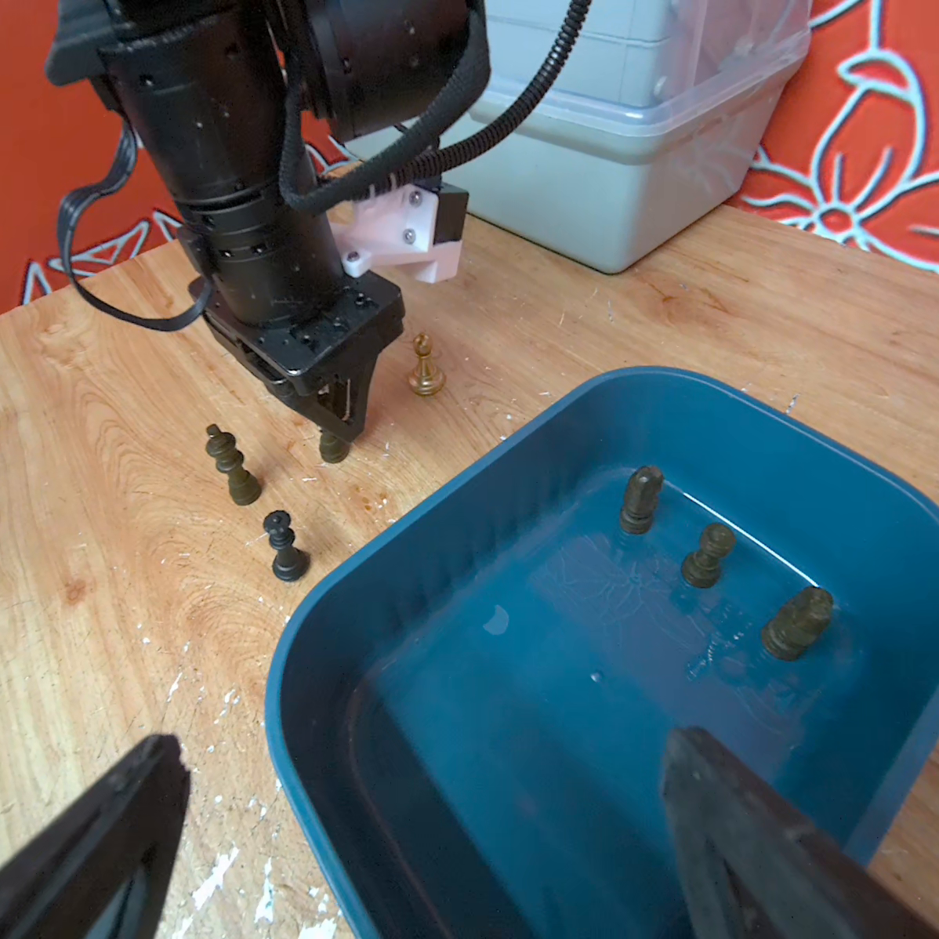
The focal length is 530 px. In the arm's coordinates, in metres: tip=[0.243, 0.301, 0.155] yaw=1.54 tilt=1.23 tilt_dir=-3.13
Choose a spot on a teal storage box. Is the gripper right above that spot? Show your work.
Teal storage box: at (582, 399)
Going straight down, the gripper lands at: (458, 883)
Error right in the image ≈ 0.072 m
Error up in the image ≈ 0.177 m
Image right, in the arm's axes = (cos(yaw), sin(yaw)) = (cos(1.54), sin(1.54)) = (0.031, 1.000)
Image up, in the arm's axes = (-sin(yaw), cos(yaw)) = (-1.000, 0.031)
Move = error right × image right + error up × image up = 0.072 × (0.031, 1.000) + 0.177 × (-1.000, 0.031) = (-0.175, 0.077) m
Goal = tip + move = (0.243, 0.301) + (-0.175, 0.077) = (0.068, 0.378) m
Distance to move = √((-0.175)² + 0.077²) = 0.191 m
Lined up (within 0.02 m)? 0.191 ≥ 0.02, so no
